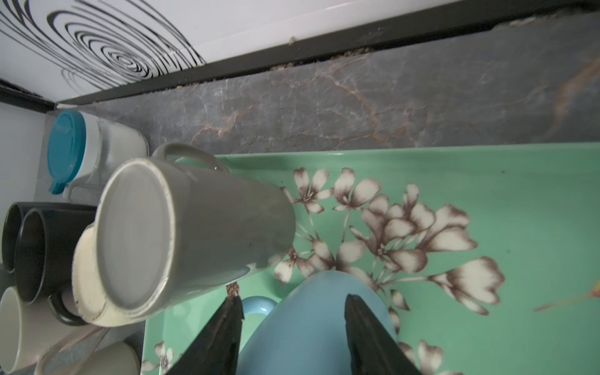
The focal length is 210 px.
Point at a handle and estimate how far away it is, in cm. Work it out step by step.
Pixel: (67, 318)
Endpoints: (54, 292), (74, 326)
Apparent size = sqrt((74 - 54)^2 + (326 - 292)^2) = 39 px
Actual size ≈ 3.7 cm
Distance = focal length * actual size / apparent size = 210 * 3.7 / 39 = 19.9 cm
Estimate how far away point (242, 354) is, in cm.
8.4
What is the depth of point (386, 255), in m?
0.156
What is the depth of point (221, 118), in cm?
25.0
